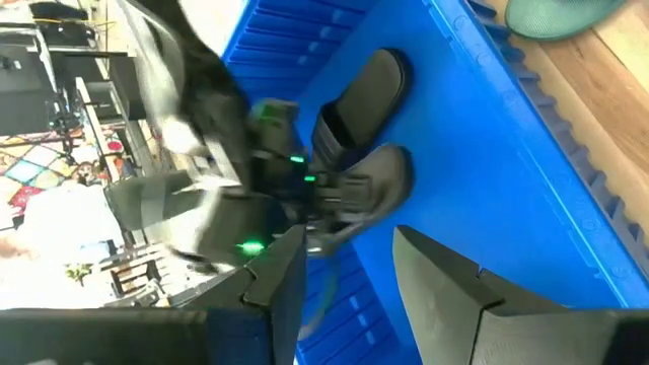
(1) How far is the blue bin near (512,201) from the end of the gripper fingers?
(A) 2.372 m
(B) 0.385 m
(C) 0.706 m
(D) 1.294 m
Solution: B
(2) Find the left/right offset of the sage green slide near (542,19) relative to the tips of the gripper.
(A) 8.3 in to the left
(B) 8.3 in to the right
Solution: B
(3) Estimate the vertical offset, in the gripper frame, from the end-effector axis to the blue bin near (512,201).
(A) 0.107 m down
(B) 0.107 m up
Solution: A
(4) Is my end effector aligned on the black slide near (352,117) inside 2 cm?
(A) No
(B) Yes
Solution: A
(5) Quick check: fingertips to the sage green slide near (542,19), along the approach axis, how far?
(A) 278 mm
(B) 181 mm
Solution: A
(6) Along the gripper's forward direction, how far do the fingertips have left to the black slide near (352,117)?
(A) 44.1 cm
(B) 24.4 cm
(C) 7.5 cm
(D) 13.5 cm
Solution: A
